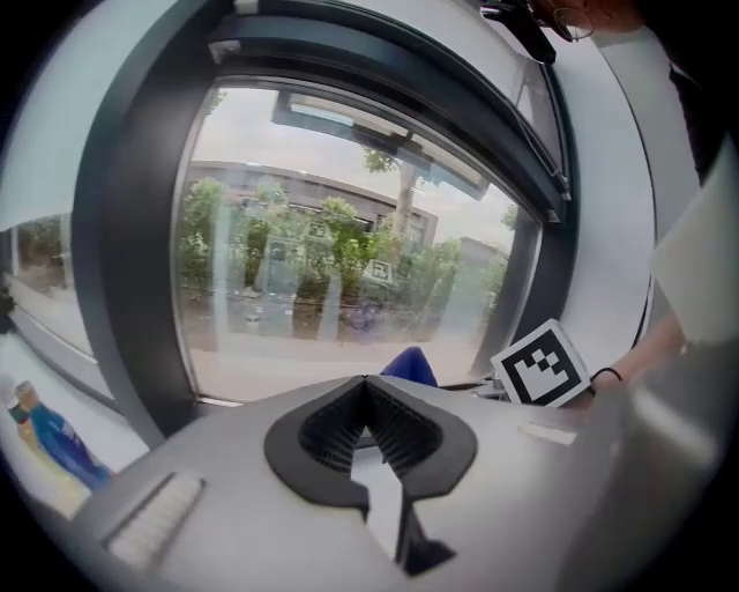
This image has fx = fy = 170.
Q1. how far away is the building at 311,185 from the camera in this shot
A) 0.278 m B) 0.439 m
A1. A)

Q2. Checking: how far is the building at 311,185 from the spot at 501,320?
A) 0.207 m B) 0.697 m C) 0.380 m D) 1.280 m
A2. B)

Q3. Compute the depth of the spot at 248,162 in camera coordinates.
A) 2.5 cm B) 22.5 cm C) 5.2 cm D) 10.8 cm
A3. B)

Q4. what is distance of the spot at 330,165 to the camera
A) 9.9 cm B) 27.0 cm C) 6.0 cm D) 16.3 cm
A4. B)

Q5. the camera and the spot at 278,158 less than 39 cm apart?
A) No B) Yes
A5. B)

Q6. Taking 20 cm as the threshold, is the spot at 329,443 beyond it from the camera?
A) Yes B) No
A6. B)

